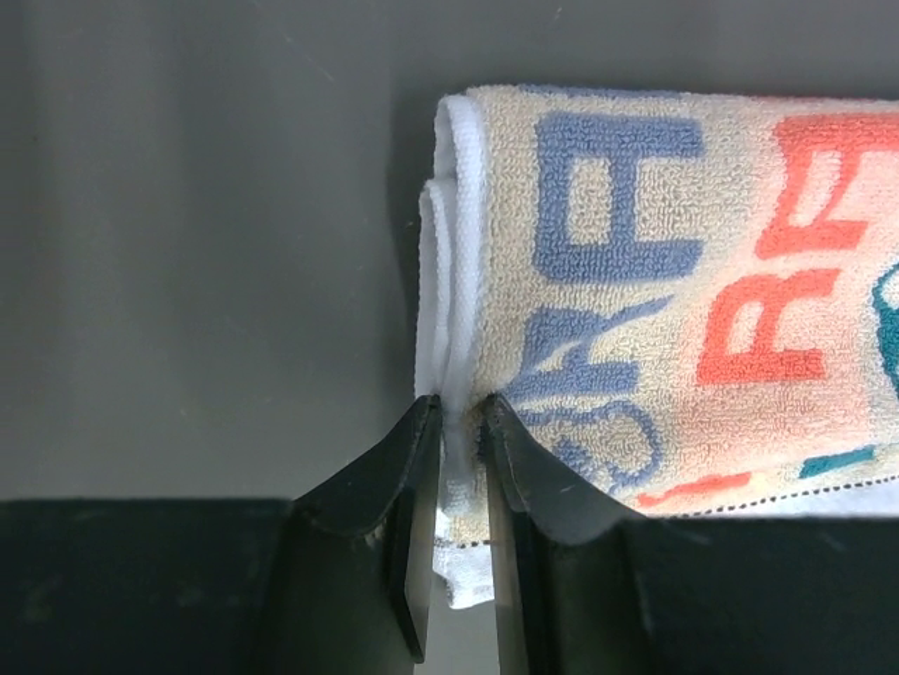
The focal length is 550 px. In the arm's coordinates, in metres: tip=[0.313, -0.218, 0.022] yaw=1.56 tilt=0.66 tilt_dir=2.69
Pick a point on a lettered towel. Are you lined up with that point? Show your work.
Lettered towel: at (634, 267)
Spot straight below the gripper: (460, 409)
Gap right in the picture ≈ 0.038 m
Gap up in the picture ≈ 0.039 m
Picture right, in the arm's axes = (cos(yaw), sin(yaw)) = (cos(1.56), sin(1.56)) = (0.011, 1.000)
Picture up, in the arm's axes = (-sin(yaw), cos(yaw)) = (-1.000, 0.011)
Move = gap right · picture right + gap up · picture up = 0.038 · (0.011, 1.000) + 0.039 · (-1.000, 0.011) = (-0.039, 0.038) m
Goal = tip + move = (0.313, -0.218) + (-0.039, 0.038) = (0.274, -0.180) m
Length of the move = √((-0.039)² + 0.038²) = 0.054 m
Lined up (within 0.02 m)? 0.054 ≥ 0.02, so no
